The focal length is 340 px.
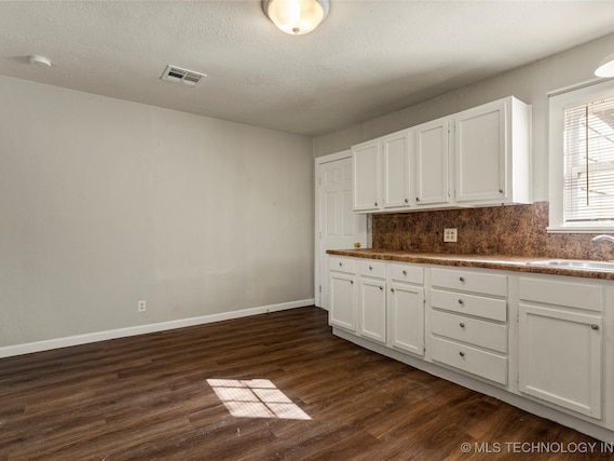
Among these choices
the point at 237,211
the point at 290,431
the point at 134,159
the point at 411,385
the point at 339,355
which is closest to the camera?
the point at 290,431

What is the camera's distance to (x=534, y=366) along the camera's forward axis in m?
2.01

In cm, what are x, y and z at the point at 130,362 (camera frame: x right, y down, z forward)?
(-152, 113, 292)

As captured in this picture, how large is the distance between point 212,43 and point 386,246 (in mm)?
2613

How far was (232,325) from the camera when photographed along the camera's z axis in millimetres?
3985

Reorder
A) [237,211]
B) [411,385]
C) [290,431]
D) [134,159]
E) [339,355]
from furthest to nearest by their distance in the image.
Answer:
[237,211], [134,159], [339,355], [411,385], [290,431]

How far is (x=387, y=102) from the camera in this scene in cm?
358

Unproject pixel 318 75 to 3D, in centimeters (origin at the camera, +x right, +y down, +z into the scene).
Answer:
(11, -137, 298)

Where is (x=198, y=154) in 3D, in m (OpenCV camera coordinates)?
(-1.30, -0.90, 4.07)

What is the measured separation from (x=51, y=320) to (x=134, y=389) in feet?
4.81

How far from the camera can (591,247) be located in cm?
233

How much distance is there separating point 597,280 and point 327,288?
3269 millimetres

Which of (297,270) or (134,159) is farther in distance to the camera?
(297,270)

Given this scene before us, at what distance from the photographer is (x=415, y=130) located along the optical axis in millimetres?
3034

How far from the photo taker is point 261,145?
456 cm

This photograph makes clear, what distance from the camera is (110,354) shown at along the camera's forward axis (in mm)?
3099

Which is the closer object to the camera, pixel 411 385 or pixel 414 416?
pixel 414 416

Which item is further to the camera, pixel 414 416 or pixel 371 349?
pixel 371 349

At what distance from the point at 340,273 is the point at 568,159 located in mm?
2131

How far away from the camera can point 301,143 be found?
494 cm

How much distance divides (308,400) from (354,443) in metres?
0.51

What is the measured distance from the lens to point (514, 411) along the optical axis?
6.84ft

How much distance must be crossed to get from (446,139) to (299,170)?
2.47 meters
